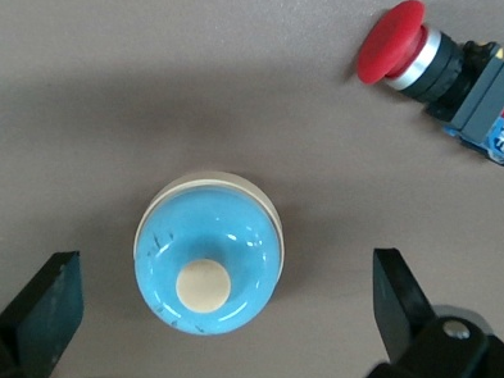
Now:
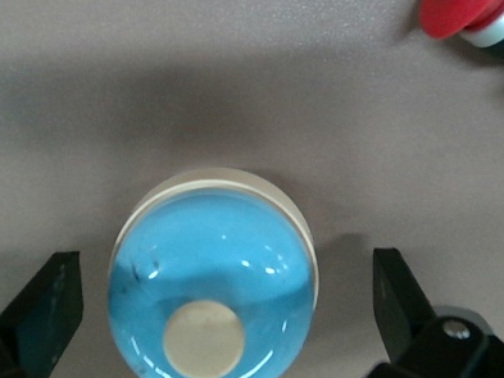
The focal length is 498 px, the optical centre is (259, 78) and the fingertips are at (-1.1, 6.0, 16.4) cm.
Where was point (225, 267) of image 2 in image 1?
[218, 238]
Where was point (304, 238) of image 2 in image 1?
[274, 223]
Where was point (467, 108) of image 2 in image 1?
[393, 130]
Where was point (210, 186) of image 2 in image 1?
[209, 184]
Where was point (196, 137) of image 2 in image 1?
[198, 148]
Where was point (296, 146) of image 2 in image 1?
[270, 156]
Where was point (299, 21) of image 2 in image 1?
[273, 66]
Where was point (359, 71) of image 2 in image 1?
[316, 103]
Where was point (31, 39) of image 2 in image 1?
[77, 63]
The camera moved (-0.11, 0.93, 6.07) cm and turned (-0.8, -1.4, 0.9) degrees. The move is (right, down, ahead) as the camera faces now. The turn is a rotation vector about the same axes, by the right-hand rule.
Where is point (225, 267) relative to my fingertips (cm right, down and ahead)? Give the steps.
Match in image 1: (218, 238)
Lens distortion: small
Without the rotation = (218, 238) rotated by (0.8, 1.4, -0.9) degrees = (233, 231)
Shift in y = 231 - 267 = -36 px
Pixels from centre = 231 - 78 = 153 px
Depth = (focal length · move down - pixels from centre · move ahead) / shift = (498 · 0.93 - 153 · 6.07) / (-36) = (463.14 - 928.71) / (-36) = -465.57 / (-36) = 12.9 cm
Right of the camera = (x - centre x) · depth / focal length = (225 - 259) · 12.9 / 498 = -0.9 cm
Down from the camera = (y - centre y) · depth / focal length = (267 - 78) · 12.9 / 498 = 4.9 cm
From the fingertips = (right, down, depth) - fingertips = (-0.9, 4.9, 12.9) - (-1.1, 6.0, 16.4) = (0.2, -1.1, -3.5) cm
If I closed now, would that point be between the fingertips? maybe
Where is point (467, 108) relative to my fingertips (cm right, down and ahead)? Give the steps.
Match in image 1: (393, 130)
Lens distortion: small
Without the rotation = (393, 130) rotated by (0.8, 1.4, -0.9) degrees = (407, 121)
Shift in x = 407 - 467 = -60 px
Pixels from centre = 407 - 259 = 148 px
Depth = (focal length · move right - pixels from centre · move ahead) / shift = (498 · (-0.11) - 148 · 6.07) / (-60) = (-54.78 - 898.36) / (-60) = -953.14 / (-60) = 15.9 cm
Right of the camera = (x - centre x) · depth / focal length = (467 - 259) · 15.9 / 498 = 6.6 cm
Down from the camera = (y - centre y) · depth / focal length = (108 - 78) · 15.9 / 498 = 1.0 cm
From the fingertips = (right, down, depth) - fingertips = (6.6, 1.0, 15.9) - (-1.1, 6.0, 16.4) = (7.7, -5.0, -0.5) cm
If I closed now, would that point be between the fingertips? no
